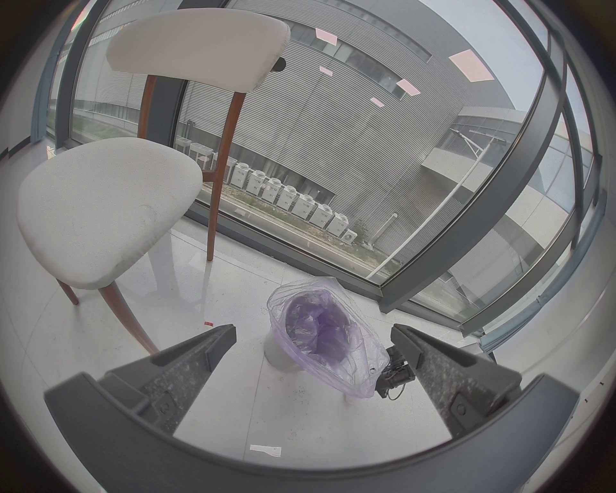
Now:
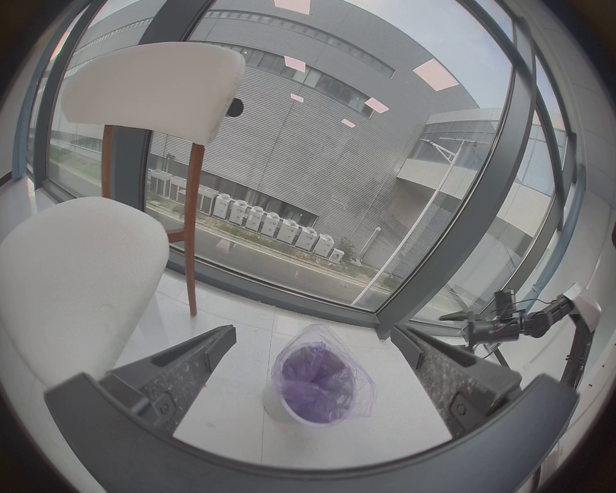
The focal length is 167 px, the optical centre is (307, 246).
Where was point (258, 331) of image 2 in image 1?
[268, 283]
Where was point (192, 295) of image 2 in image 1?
[212, 239]
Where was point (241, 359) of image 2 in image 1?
[249, 306]
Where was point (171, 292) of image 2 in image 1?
[188, 238]
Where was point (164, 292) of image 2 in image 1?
[180, 237]
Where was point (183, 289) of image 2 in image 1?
[201, 236]
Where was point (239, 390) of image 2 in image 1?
[243, 334]
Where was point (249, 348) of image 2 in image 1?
[258, 297]
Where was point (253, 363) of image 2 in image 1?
[260, 310]
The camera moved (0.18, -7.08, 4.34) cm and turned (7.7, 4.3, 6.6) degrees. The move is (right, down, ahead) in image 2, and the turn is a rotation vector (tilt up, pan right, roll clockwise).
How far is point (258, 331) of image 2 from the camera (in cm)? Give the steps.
Same point in image 1: (268, 283)
Lens distortion: too large to triangulate
Estimated depth ≈ 62.8 cm
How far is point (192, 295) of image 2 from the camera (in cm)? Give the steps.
Same point in image 1: (212, 239)
Lens distortion: too large to triangulate
Estimated depth ≈ 48.1 cm
